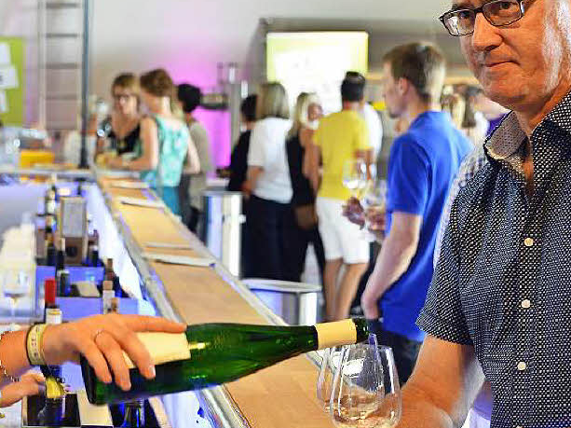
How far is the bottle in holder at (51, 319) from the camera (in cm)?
293.6
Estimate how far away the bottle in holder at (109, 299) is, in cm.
300.0
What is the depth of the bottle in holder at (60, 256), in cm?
392.4
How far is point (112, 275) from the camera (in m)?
3.516
